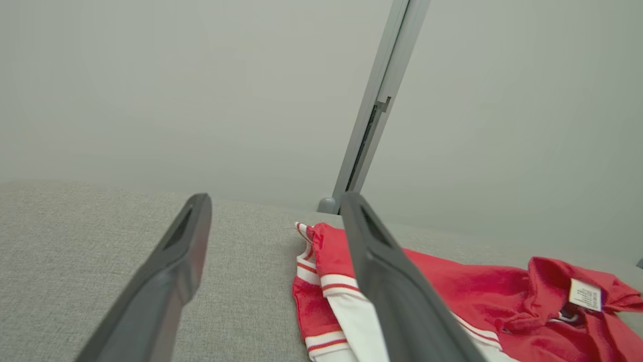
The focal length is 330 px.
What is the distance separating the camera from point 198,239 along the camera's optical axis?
85 mm

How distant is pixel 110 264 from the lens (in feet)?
0.86

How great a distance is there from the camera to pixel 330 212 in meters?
0.81

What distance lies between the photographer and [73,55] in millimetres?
566

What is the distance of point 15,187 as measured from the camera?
1.143 feet

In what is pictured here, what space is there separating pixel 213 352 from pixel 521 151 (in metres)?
0.86

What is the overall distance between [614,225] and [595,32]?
0.57 meters

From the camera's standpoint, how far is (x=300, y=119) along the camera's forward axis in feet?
2.33

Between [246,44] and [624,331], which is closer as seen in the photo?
[624,331]

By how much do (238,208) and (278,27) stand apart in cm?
39.3

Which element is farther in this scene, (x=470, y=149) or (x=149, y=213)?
(x=470, y=149)

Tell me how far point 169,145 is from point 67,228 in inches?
16.37

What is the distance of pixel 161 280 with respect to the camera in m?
0.07

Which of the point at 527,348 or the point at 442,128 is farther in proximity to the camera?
the point at 442,128

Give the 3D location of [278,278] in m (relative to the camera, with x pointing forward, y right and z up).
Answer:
(0.302, -0.041, -0.091)

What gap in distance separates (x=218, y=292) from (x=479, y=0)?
73.3 cm

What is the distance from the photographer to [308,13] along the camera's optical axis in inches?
24.65

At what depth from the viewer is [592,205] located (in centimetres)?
95.6

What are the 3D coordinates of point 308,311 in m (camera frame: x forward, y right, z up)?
(0.267, -0.011, -0.107)

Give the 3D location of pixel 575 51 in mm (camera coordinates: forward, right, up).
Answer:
(759, 557, 286)

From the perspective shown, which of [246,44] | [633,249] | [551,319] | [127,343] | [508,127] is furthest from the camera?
[633,249]

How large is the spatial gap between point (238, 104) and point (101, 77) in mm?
274

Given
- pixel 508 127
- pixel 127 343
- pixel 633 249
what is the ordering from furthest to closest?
pixel 633 249
pixel 508 127
pixel 127 343
